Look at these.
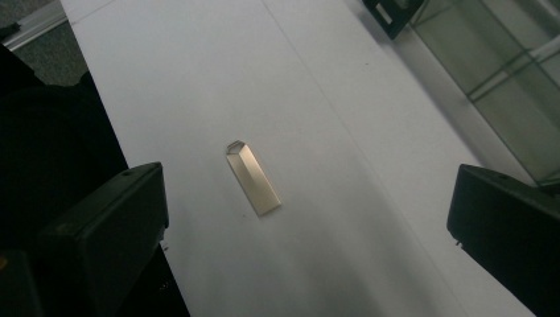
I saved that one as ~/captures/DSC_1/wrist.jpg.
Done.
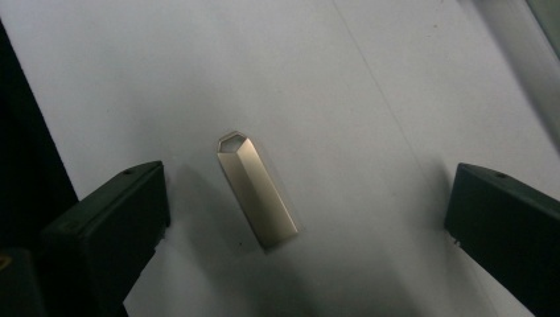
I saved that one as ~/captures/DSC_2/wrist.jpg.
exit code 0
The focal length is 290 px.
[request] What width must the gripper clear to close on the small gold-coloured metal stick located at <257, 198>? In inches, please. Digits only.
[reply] 0.5
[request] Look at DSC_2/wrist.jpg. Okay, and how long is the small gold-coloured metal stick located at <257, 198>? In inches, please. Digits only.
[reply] 1.6
